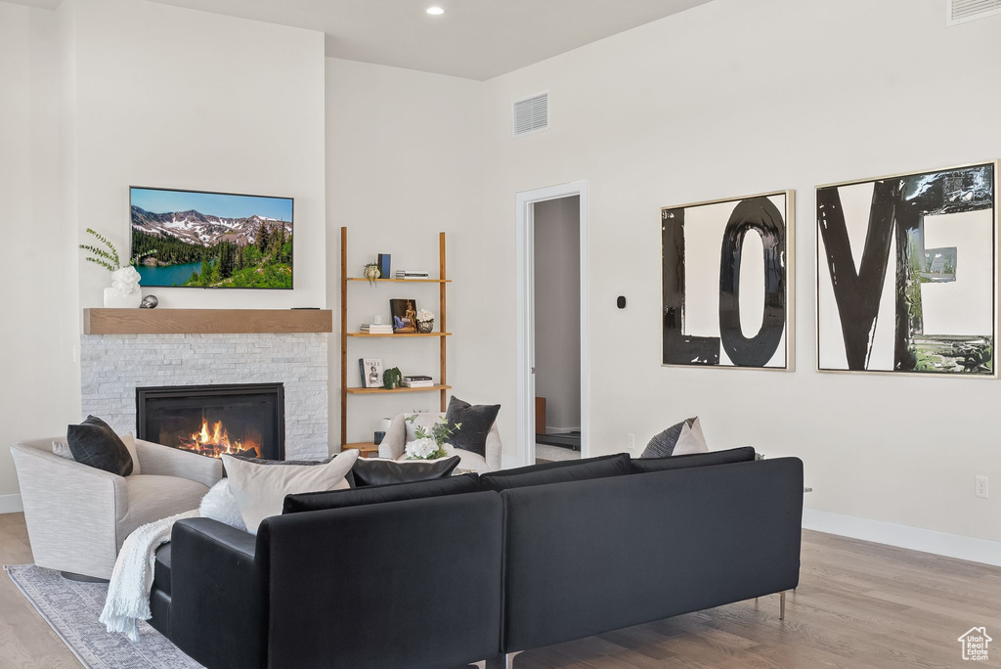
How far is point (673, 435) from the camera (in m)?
4.043
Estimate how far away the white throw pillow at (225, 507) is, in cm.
312.7
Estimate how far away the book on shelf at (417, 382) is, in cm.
750.6
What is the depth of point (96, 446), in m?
4.281
